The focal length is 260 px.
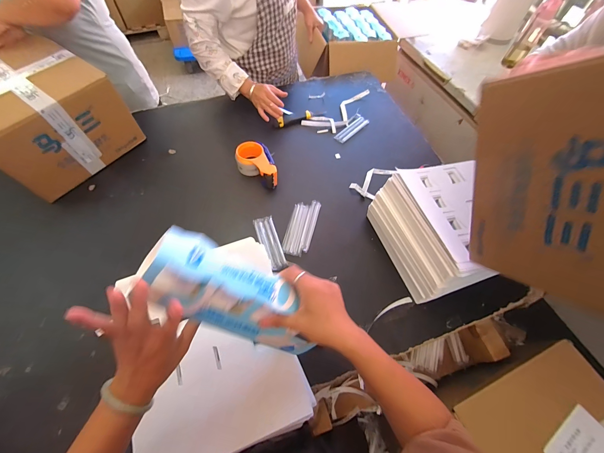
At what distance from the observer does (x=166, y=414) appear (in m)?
0.41

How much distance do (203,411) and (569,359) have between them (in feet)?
2.47

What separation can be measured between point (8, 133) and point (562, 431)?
51.19 inches

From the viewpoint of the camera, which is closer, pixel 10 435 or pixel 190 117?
pixel 10 435

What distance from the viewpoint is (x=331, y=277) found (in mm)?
640

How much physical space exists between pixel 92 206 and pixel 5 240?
0.20m

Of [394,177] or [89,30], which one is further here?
[89,30]

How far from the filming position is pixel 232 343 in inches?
18.29

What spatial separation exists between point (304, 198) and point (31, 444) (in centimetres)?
74.3

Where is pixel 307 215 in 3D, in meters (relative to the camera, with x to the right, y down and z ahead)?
(0.016, -0.030, 0.715)

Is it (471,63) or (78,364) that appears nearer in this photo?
(78,364)

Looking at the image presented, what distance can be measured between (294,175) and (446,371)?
66.7 centimetres

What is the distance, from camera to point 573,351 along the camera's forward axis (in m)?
0.57

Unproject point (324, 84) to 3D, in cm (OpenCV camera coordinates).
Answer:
(8.6, -55.5, 102.6)

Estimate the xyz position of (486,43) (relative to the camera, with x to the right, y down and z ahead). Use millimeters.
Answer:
(811, -803, 1149)

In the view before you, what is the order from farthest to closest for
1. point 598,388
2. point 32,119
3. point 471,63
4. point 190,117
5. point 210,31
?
point 471,63, point 190,117, point 210,31, point 32,119, point 598,388

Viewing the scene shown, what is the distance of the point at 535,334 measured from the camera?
3.960 ft

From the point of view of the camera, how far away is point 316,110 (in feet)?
3.05

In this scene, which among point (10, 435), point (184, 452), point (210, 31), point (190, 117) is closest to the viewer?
point (184, 452)

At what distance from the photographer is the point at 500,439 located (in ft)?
1.88

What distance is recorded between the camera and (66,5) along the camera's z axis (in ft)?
2.08

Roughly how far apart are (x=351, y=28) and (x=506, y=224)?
3.586ft

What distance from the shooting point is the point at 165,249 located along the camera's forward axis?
0.954 ft
